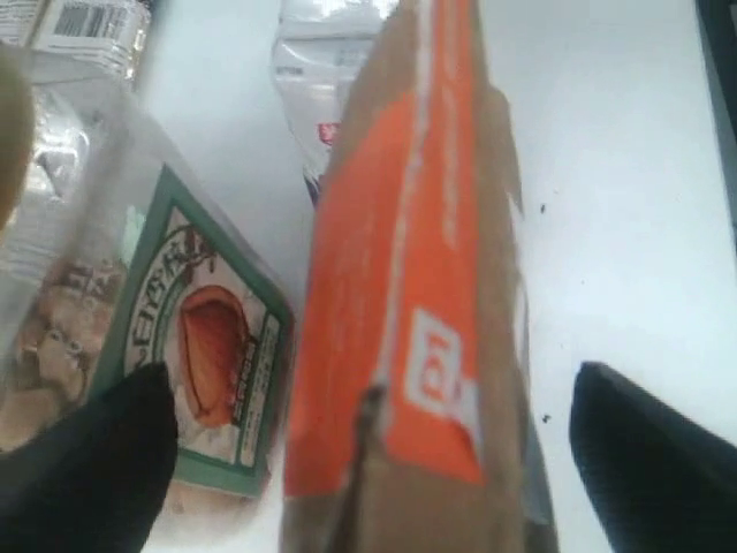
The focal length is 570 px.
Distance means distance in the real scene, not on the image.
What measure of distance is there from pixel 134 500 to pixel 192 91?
0.23 metres

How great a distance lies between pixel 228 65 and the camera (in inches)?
11.75

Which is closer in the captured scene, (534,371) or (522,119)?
(534,371)

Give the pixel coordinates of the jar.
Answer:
[139, 324]

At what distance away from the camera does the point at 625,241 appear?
227 mm

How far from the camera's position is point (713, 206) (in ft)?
0.75

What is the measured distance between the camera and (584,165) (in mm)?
244

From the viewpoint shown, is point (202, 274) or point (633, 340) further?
point (633, 340)

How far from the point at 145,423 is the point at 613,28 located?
27.1 centimetres

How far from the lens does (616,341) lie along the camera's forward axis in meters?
0.21

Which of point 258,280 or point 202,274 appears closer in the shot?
point 202,274

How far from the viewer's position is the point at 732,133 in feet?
0.78

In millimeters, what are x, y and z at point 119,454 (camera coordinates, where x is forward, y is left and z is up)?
(94, 41, -33)

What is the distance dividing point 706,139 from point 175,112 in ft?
0.80

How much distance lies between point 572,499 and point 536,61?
7.54 inches

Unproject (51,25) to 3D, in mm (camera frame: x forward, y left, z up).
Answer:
(264, 145, 104)

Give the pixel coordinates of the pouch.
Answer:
(415,289)

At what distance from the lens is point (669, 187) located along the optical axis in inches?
9.24

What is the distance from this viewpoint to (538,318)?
0.711 feet
